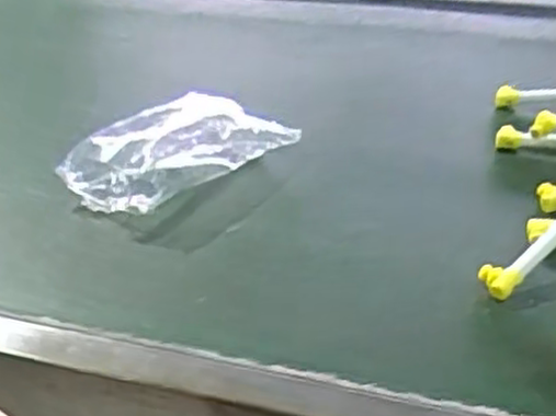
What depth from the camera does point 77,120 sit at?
1201 mm

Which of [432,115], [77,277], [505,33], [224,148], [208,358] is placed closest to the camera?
[208,358]

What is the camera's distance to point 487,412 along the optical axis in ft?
2.258

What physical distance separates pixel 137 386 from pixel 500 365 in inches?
12.74

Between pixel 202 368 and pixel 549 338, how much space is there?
0.327 m

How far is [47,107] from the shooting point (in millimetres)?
1211

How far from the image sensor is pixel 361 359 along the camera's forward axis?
0.740m

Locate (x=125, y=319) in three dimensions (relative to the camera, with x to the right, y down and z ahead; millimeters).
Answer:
(-151, 110, 775)

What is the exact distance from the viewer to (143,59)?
1494mm

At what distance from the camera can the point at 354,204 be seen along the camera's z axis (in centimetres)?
95.5

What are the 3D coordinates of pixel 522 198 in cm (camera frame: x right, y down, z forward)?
(28.9, -0.9, 101.7)

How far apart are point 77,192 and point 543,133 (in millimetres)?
568

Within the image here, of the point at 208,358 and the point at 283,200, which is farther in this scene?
the point at 283,200

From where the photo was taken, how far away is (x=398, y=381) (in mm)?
716

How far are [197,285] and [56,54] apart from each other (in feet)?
1.773

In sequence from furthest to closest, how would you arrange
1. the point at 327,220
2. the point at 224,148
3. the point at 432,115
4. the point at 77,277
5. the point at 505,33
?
the point at 505,33, the point at 432,115, the point at 224,148, the point at 327,220, the point at 77,277

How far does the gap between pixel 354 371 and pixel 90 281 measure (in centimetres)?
28.6

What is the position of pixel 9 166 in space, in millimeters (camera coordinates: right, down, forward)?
(-360, -55, 1043)

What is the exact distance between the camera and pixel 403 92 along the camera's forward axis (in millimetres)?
1250

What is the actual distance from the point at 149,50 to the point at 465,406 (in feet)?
3.286

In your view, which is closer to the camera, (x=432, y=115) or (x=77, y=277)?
(x=77, y=277)

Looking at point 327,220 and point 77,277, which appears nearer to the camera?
point 77,277

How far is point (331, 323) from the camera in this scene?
779 millimetres
